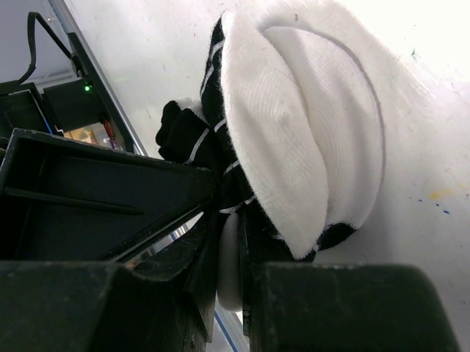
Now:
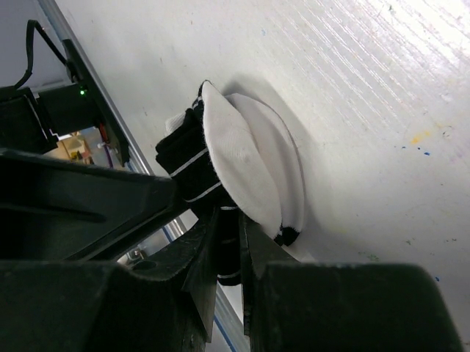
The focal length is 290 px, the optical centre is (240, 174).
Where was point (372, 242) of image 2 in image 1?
hidden
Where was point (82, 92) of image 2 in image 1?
[87, 88]
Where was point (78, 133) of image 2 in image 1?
[83, 127]
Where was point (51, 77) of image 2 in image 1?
[57, 68]
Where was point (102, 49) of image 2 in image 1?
[105, 45]
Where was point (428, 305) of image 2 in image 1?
on the gripper
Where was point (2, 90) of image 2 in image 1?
[6, 85]
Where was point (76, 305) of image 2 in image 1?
on the gripper
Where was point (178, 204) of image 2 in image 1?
moved
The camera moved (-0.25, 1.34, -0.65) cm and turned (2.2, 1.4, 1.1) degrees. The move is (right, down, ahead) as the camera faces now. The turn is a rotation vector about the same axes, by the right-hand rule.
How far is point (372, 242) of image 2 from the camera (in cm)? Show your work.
In image 1: hidden, so can't triangulate
Depth ≈ 10.1 cm
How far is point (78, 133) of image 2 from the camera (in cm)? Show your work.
In image 1: (83, 127)
Lens distortion: small
Corrected for the turn = (83, 127) rotated by (-2.2, -1.4, -1.1) degrees = (74, 141)
Shift in y = 141 - 133 = 8 px, too small to triangulate
Depth ≈ 63.5 cm
